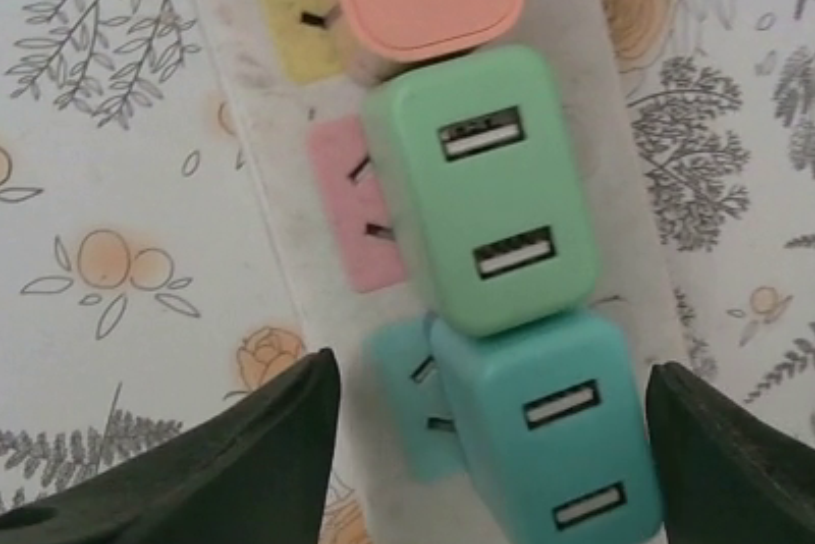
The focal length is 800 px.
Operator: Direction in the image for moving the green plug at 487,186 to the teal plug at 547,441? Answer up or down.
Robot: down
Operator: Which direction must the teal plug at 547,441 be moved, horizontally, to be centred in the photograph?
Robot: left
